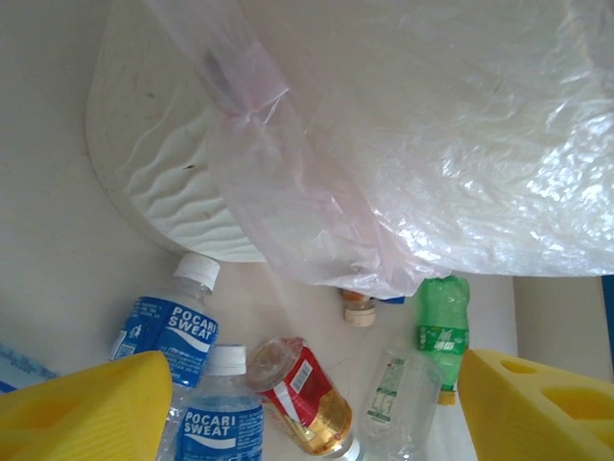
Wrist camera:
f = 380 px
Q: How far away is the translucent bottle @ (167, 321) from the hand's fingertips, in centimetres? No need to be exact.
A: 18
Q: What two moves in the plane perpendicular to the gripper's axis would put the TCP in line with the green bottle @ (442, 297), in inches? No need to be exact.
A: right 7, down 9
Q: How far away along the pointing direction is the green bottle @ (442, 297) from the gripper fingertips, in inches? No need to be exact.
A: 13
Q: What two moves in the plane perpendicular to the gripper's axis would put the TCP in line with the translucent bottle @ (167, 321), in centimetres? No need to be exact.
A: left 9, down 9
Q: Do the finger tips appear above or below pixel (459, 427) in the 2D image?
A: above
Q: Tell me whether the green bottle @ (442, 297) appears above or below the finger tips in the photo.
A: above
